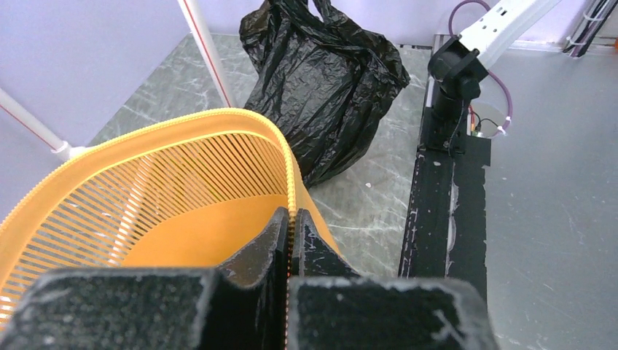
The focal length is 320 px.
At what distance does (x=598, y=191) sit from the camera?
500 mm

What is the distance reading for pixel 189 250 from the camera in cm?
26.9

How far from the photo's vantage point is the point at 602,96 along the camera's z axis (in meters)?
0.61

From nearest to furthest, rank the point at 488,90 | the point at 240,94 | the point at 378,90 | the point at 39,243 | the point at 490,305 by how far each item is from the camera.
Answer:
1. the point at 39,243
2. the point at 378,90
3. the point at 490,305
4. the point at 488,90
5. the point at 240,94

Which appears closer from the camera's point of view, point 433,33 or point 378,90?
point 378,90

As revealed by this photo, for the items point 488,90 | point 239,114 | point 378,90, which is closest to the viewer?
point 239,114

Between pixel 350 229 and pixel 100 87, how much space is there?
659 mm

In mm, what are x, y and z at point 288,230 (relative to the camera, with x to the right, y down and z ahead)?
(-8, 20, 121)

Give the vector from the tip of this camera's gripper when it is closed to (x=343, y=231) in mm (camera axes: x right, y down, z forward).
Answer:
(64, 71, 364)

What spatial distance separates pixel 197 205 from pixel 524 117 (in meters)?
0.63

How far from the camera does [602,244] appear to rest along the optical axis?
0.45 m

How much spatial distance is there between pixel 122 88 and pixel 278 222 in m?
0.83

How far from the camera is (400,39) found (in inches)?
32.37

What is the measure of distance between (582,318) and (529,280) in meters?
0.07

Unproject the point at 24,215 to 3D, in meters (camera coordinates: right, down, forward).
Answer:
(-0.210, 0.028, 0.231)

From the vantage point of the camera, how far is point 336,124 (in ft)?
1.36

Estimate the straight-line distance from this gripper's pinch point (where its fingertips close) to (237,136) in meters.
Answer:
0.10

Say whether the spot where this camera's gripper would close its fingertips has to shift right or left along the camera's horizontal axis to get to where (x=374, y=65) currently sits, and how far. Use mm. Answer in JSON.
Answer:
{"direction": "right", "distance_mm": 86}

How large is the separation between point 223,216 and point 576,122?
0.67 meters

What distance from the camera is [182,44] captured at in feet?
3.00

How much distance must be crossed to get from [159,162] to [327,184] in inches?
13.89

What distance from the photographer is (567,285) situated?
1.394 feet

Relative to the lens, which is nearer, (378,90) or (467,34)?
(378,90)

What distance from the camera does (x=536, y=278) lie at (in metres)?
0.43

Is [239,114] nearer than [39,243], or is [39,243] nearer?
[239,114]

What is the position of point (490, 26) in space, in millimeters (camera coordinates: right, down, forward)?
(283, -233, 482)

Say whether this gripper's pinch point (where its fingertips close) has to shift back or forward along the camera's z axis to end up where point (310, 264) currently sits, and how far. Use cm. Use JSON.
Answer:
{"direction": "back", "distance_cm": 6.7}
